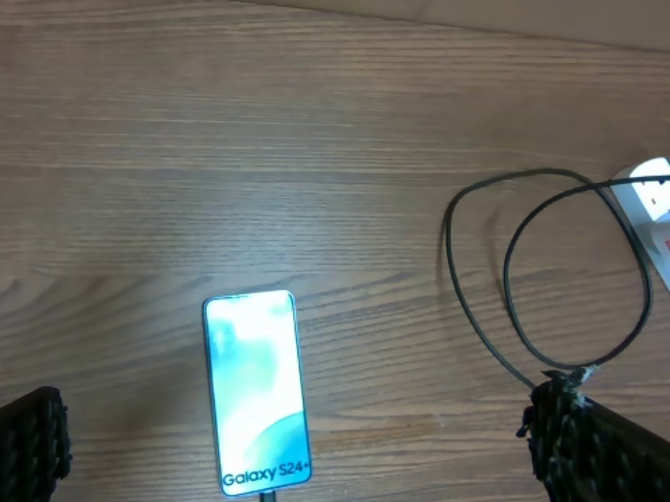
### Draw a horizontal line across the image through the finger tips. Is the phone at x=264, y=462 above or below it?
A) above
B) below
B) below

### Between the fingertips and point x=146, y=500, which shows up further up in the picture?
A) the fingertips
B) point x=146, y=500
A) the fingertips

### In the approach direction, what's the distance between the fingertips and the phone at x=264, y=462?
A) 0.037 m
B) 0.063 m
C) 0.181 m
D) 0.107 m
C) 0.181 m

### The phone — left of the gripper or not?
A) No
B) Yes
B) Yes

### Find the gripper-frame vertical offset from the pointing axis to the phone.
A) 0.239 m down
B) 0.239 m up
A) 0.239 m down

